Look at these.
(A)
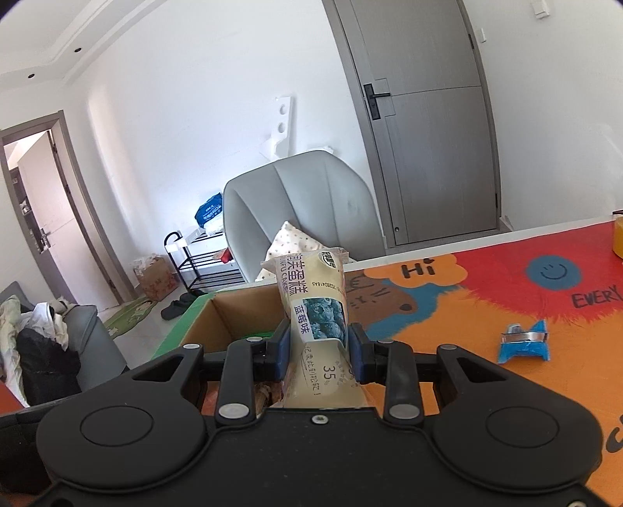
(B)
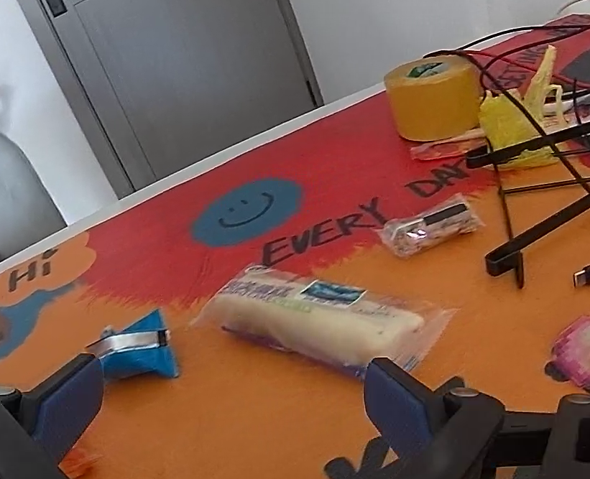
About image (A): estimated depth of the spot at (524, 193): 1.3 m
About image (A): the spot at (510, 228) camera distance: 1.6 m
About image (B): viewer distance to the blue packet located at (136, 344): 0.3 m
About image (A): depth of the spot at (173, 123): 1.8 m
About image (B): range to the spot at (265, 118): 2.0 m
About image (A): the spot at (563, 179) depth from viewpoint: 0.9 m
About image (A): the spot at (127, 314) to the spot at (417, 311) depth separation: 1.8 m
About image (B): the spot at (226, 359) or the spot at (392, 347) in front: The spot at (392, 347)
